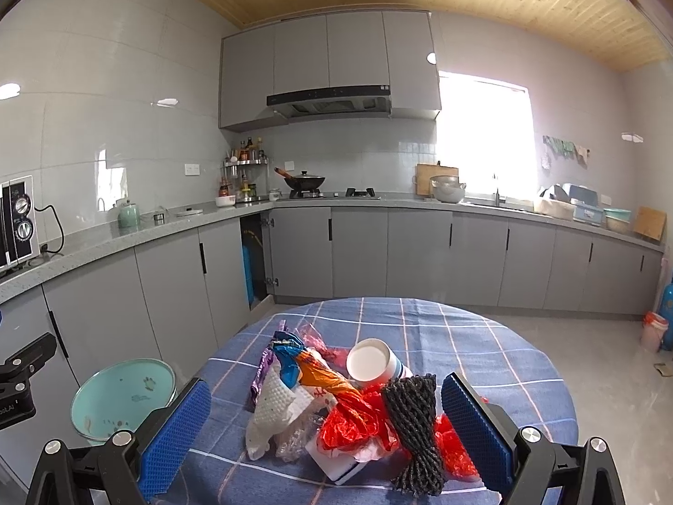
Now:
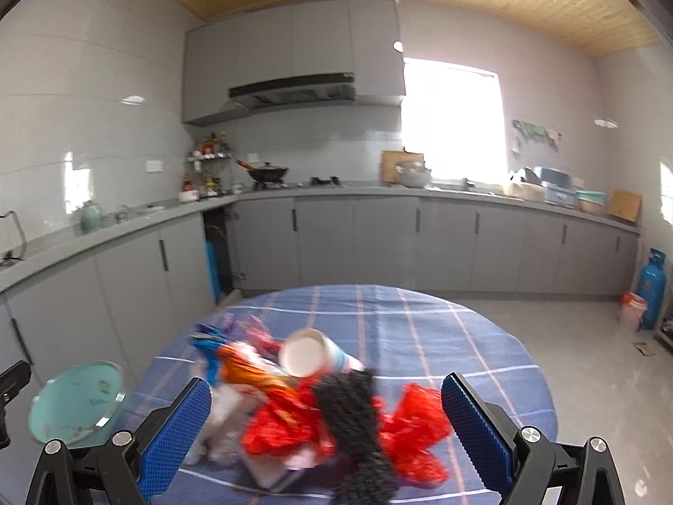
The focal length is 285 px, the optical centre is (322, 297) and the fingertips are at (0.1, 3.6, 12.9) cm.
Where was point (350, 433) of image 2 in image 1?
[412, 430]
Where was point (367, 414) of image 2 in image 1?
[428, 414]
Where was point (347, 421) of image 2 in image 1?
[411, 419]
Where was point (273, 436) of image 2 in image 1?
[347, 432]
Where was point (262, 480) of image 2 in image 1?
[329, 473]
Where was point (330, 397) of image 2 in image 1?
[399, 398]
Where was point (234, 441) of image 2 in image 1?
[300, 438]
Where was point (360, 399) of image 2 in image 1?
[424, 400]
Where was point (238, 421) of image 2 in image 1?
[306, 420]
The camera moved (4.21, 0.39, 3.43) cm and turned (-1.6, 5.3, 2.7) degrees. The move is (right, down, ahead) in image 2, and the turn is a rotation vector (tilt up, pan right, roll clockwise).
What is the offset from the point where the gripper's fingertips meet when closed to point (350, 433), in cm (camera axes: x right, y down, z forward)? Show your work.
Match in image 1: (412, 430)
Lens distortion: too large to triangulate
Depth by eye: about 19.2 cm
Right of the camera: about 2.0 cm
Down from the camera: about 10.0 cm
From the fingertips = (right, down, depth) - fingertips = (2.0, 10.0, 19.2) - (0.1, 3.6, 12.9) = (1.9, 6.4, 6.3) cm
Is that point where the fingertips would close? no
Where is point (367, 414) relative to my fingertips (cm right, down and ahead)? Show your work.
Match in image 1: (428, 414)
Lens distortion: too large to triangulate
Depth by eye: about 19.3 cm
Right of the camera: about 3.2 cm
Down from the camera: about 8.5 cm
From the fingertips = (right, down, depth) - fingertips = (3.2, 8.5, 19.3) - (0.1, 3.6, 12.9) = (3.1, 4.9, 6.4) cm
Is that point where the fingertips would close? no
